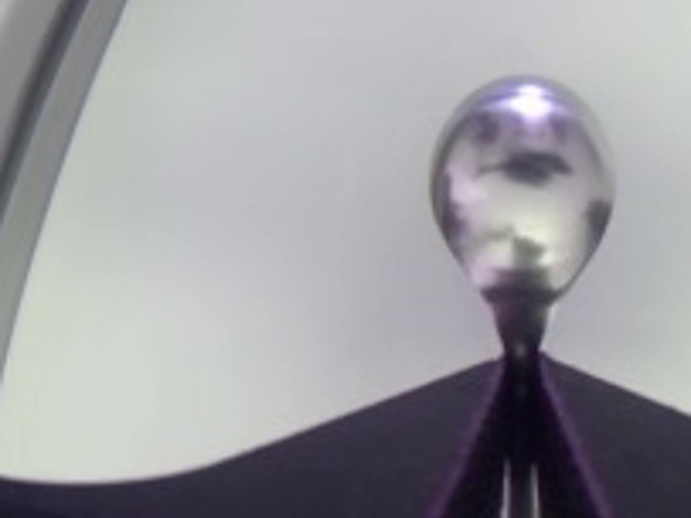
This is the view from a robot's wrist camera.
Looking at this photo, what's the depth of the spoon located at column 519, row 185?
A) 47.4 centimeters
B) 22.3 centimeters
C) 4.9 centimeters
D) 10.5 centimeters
D)
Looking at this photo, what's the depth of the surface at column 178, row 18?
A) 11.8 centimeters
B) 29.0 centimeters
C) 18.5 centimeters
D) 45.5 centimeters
C)
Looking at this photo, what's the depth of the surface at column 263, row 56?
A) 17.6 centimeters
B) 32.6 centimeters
A)
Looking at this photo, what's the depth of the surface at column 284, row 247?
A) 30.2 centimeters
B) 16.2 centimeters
B)
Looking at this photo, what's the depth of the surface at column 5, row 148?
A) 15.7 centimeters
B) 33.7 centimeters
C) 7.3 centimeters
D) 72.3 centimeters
A)
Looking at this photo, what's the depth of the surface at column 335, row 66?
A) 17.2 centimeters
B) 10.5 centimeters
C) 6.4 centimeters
A)
